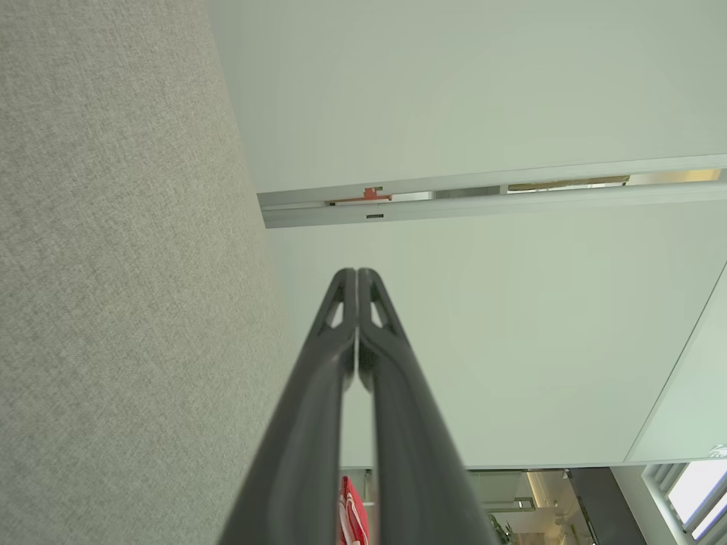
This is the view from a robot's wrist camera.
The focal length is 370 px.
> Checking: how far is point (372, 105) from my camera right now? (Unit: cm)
About 64.5 cm.
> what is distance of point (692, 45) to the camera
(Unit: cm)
About 57.9 cm.
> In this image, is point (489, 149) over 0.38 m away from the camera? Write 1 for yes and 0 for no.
1
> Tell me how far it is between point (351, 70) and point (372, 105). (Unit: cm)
About 6.9 cm.
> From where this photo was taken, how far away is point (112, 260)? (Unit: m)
About 0.184 m.
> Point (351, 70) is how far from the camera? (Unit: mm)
About 613 mm.
